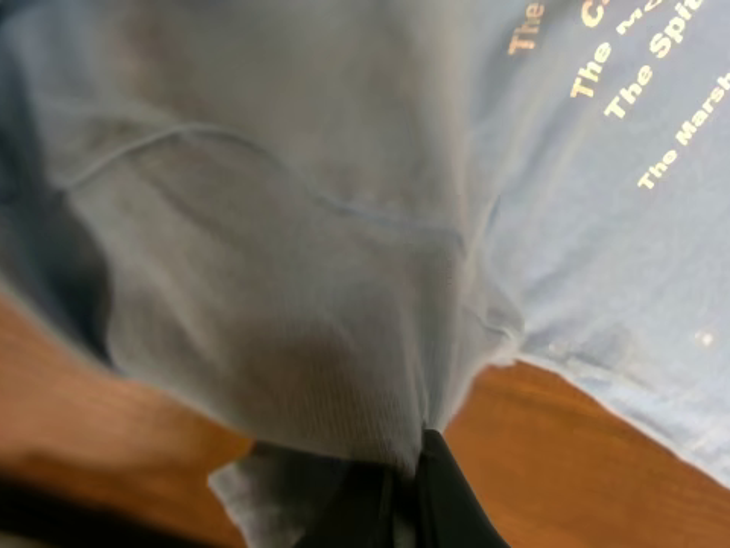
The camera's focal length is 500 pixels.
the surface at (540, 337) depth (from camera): 219 millimetres
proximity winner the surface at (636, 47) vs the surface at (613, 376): The surface at (636, 47)
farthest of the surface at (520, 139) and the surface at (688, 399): The surface at (688, 399)
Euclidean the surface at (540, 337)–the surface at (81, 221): 187 millimetres
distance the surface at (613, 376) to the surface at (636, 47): 144 millimetres
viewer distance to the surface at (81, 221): 176 millimetres
